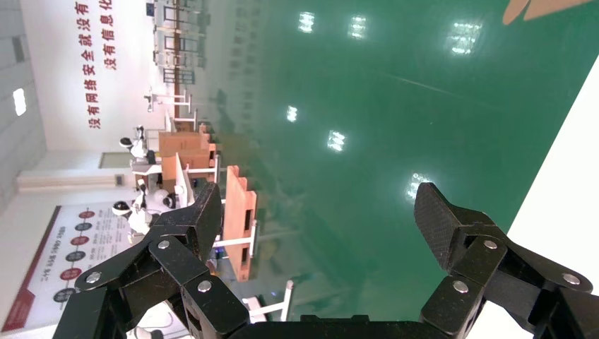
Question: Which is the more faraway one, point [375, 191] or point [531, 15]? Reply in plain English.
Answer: Given point [375, 191] and point [531, 15], the farther one from the lens is point [375, 191].

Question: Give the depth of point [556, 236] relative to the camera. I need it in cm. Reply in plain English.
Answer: The distance from the camera to point [556, 236] is 33.8 cm.

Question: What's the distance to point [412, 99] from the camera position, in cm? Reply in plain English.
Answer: The distance between the lens and point [412, 99] is 51.2 cm.

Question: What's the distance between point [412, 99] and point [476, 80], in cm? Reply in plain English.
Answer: The 3D distance between point [412, 99] and point [476, 80] comes to 11.1 cm.

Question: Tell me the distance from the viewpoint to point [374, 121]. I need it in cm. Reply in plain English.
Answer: Point [374, 121] sits 59.7 cm from the camera.

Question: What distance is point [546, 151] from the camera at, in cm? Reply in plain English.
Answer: In camera coordinates, point [546, 151] has a depth of 34.5 cm.

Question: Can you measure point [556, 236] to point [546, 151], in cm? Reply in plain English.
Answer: The straight-line distance between point [556, 236] and point [546, 151] is 9.5 cm.

